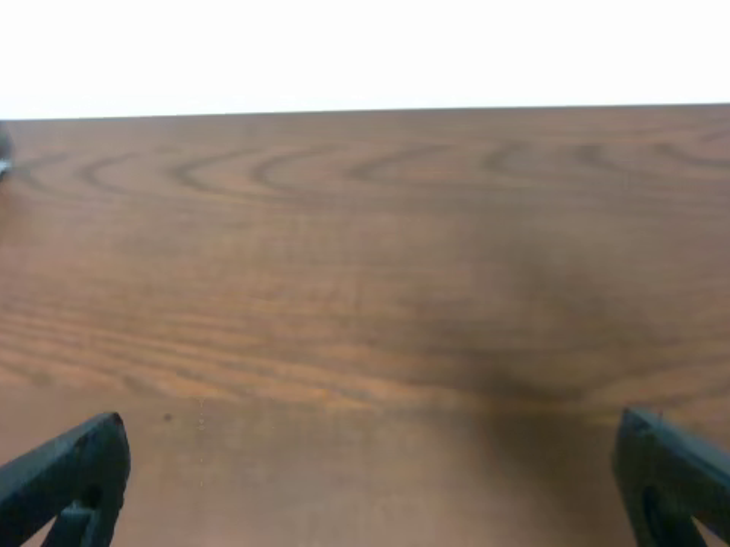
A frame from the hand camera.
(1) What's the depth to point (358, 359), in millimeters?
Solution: 386 millimeters.
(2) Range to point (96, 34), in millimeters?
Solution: 508 millimeters.
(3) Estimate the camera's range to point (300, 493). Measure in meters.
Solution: 0.333 meters.
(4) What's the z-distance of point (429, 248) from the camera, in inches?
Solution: 17.3 inches.
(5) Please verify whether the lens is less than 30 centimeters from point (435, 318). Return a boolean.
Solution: False
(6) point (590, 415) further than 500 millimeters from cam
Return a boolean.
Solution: False
